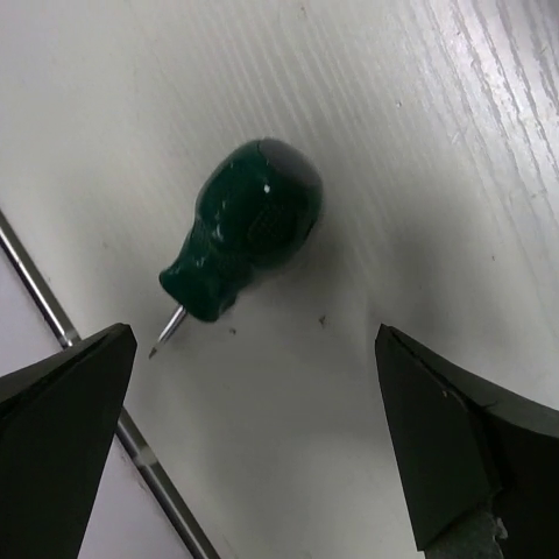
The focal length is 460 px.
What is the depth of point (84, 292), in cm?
18.7
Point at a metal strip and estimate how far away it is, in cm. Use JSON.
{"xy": [5, 239], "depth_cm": 18.7}
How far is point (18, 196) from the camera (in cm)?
18.1
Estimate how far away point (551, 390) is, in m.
0.148
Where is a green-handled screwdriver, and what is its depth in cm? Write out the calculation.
Pixel: (243, 239)
Edges: (194, 220), (267, 277)
Apparent size = √((267 - 194)² + (277 - 220)²) = 93 px
Actual size ≈ 2.8 cm
Distance = focal length × actual size / apparent size = 460 × 2.8 / 93 = 13.8 cm
